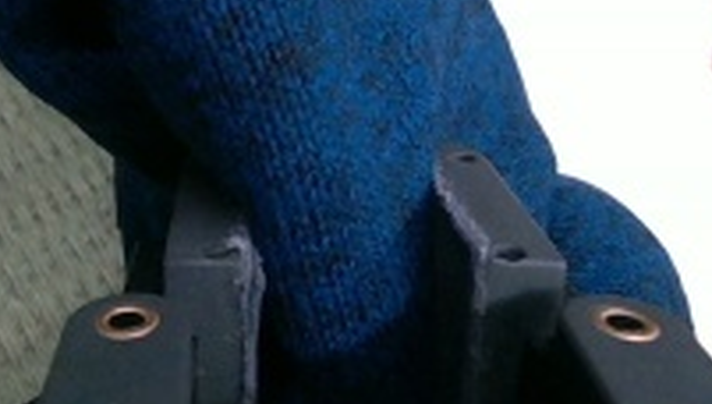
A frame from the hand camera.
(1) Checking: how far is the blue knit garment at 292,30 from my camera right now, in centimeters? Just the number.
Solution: 8.3
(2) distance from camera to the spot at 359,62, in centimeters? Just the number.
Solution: 9.5
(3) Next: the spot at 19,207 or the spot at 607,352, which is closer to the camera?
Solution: spot at 607,352
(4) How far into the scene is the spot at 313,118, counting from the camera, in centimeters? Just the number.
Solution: 8.5
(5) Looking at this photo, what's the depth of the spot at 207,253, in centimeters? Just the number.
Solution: 7.9
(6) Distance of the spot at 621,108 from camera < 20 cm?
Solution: No.
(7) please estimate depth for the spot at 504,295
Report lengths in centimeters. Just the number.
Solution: 8.0
